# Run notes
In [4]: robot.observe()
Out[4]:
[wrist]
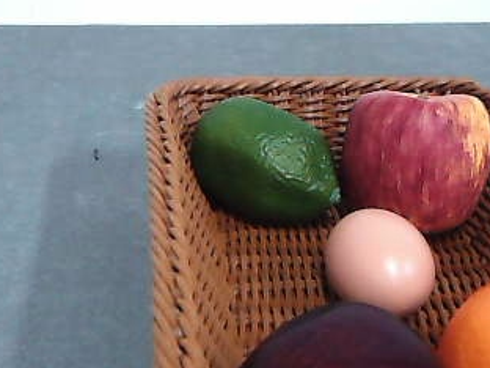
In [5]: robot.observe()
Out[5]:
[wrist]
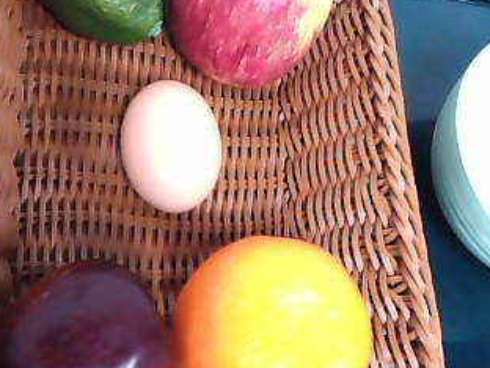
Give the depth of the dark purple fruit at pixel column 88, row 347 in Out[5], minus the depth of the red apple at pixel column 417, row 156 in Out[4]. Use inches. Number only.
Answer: -3.7
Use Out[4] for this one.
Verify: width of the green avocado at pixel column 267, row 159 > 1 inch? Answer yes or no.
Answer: yes
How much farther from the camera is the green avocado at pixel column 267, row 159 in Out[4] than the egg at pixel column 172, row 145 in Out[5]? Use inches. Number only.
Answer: 2.1
